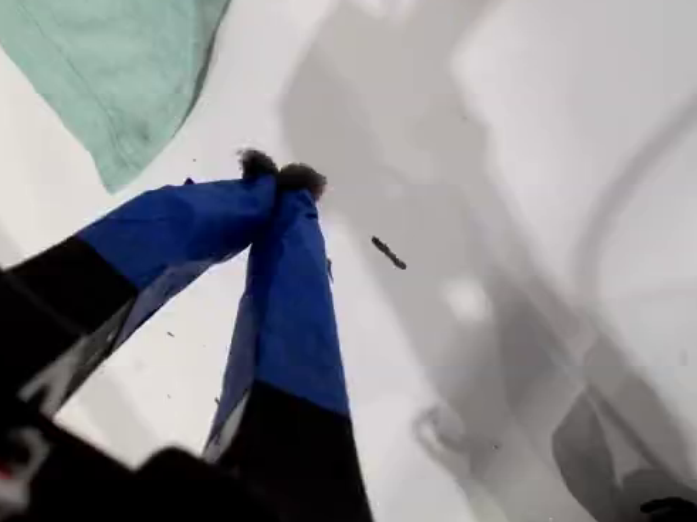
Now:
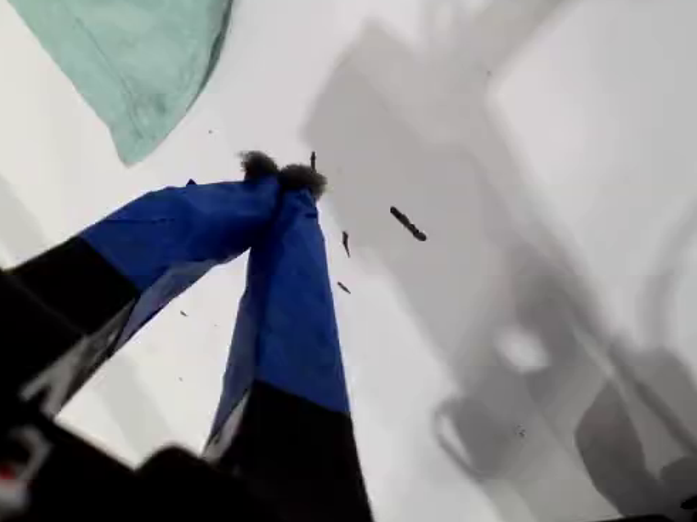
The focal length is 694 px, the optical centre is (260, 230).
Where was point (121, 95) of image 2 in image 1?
[103, 121]
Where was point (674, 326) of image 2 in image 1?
[639, 347]
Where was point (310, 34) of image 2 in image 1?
[293, 70]
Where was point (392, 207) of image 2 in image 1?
[373, 237]
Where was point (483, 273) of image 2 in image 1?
[463, 296]
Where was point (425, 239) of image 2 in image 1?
[405, 267]
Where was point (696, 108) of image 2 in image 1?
[658, 151]
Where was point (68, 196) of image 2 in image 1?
[50, 217]
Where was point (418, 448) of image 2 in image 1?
[402, 458]
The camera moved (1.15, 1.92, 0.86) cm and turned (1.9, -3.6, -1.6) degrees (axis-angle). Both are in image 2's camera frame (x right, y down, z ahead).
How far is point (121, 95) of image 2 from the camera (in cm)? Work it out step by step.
In image 1: (103, 121)
Lens distortion: small
Without the rotation = (103, 121) rotated by (-1.9, 3.6, 1.6) degrees = (152, 142)
Parallax in y = 142 - 95 = 47 px
Pixels from centre = 142 - 230 = -88 px
Depth = (focal length · move down - pixels from centre · move ahead) / parallax = (694 · 1.92 - (-88) · 0.86) / 47 = (1332.48 - (-75.68)) / 47 = 1408.16 / 47 = 30.0 cm
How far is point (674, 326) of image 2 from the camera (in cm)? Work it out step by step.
In image 1: (639, 347)
Lens distortion: small
Without the rotation = (639, 347) rotated by (-1.9, 3.6, 1.6) degrees = (697, 387)
Parallax in y = 387 - 326 = 61 px
Pixels from centre = 387 - 230 = 157 px
Depth = (focal length · move down - pixels from centre · move ahead) / parallax = (694 · 1.92 - 157 · 0.86) / 61 = (1332.48 - 135.02) / 61 = 1197.46 / 61 = 19.6 cm
